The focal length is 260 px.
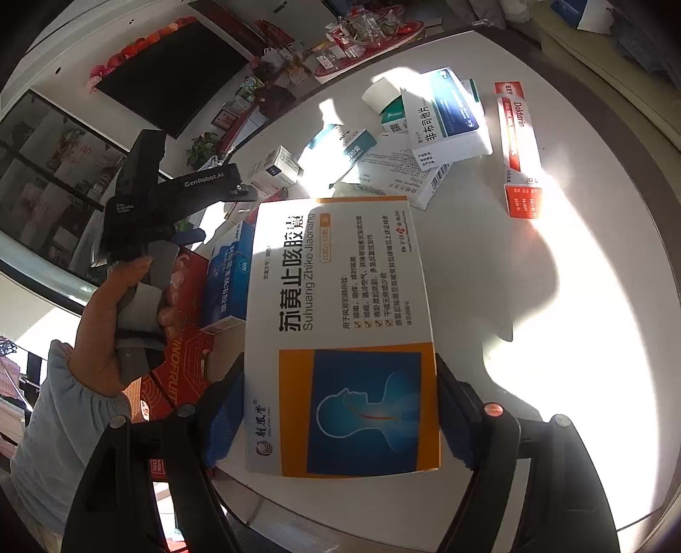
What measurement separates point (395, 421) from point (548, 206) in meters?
0.176

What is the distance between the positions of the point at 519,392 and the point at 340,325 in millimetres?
114

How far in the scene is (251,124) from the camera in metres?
2.159

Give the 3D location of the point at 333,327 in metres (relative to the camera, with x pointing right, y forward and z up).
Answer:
(-0.003, 0.109, -0.017)

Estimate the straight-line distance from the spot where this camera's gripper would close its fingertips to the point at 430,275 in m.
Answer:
0.092

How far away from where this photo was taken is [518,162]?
0.129 m

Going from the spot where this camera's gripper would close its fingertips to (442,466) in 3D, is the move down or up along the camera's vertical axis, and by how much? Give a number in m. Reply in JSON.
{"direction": "down", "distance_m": 0.076}

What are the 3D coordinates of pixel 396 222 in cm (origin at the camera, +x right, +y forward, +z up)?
(2.8, 12.6, 3.2)

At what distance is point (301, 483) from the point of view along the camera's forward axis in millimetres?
169

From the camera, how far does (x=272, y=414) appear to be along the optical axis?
96 mm

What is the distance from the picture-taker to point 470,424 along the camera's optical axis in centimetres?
6.9

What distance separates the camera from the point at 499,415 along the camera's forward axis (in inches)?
2.70

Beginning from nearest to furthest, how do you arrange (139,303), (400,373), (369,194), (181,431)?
(181,431) < (400,373) < (139,303) < (369,194)

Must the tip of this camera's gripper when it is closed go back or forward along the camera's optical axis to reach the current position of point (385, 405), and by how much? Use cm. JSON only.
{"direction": "back", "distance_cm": 3.3}

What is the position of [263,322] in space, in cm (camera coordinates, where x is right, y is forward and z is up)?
(-3.4, 11.1, -1.6)

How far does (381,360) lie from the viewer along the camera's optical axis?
10.3 cm

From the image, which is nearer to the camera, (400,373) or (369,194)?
(400,373)

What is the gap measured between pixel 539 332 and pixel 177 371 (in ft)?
1.131

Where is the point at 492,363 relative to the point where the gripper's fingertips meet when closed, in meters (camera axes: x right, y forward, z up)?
(0.090, 0.004, -0.010)

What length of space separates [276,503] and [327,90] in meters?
0.673

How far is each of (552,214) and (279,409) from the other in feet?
0.675

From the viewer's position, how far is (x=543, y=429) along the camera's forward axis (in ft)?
0.197

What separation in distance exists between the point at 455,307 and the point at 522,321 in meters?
0.047

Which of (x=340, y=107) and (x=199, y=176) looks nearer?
(x=199, y=176)

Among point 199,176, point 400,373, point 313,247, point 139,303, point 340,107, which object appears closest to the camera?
point 400,373

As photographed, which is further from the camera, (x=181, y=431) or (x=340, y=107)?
(x=340, y=107)

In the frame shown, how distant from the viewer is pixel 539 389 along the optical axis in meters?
0.109
